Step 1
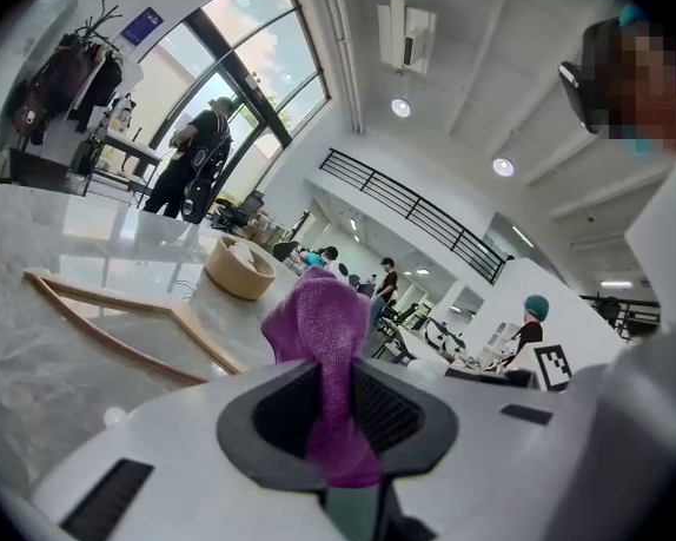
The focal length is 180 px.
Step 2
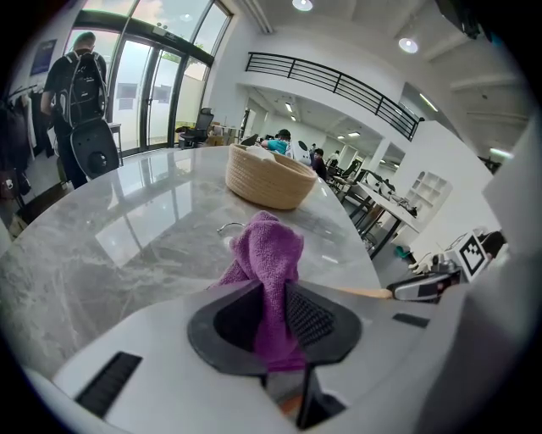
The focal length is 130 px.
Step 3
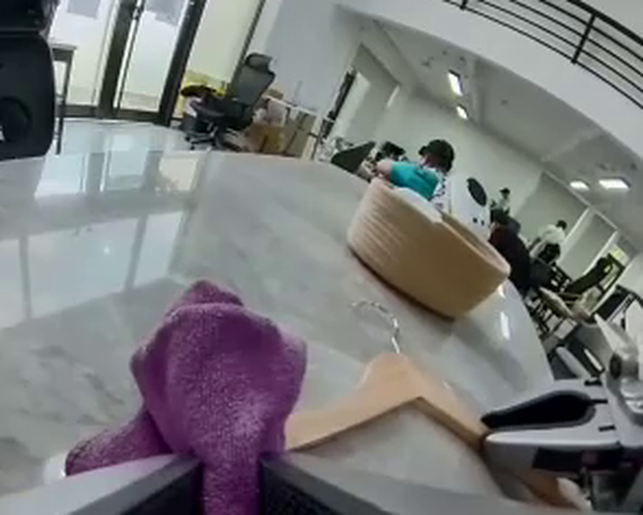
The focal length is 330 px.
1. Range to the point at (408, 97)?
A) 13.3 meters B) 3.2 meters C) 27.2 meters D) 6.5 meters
D)
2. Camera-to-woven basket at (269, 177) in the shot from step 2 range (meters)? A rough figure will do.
0.2 meters
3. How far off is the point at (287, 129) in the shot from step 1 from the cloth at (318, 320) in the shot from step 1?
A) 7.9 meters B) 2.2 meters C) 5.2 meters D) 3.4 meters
C)
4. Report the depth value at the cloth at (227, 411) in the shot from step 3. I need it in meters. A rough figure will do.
0.1 meters
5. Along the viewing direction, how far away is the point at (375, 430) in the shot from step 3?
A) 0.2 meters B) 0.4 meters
A)
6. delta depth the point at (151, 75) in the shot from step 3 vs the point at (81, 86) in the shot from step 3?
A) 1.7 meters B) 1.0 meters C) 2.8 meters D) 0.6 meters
D)
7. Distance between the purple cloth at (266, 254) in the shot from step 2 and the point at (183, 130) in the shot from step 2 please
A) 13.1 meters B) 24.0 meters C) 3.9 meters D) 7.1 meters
C)
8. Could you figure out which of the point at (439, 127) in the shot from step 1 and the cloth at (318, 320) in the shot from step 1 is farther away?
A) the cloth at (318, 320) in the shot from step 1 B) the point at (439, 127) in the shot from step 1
B)
